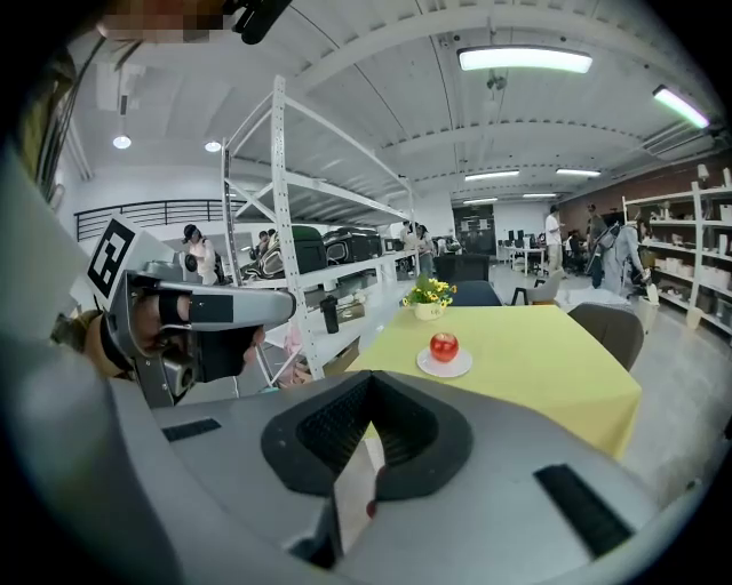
If you measured from the camera, would pixel (462,241) or the apple be closer? Answer: apple
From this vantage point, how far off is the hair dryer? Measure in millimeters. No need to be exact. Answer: can't see any hair dryer
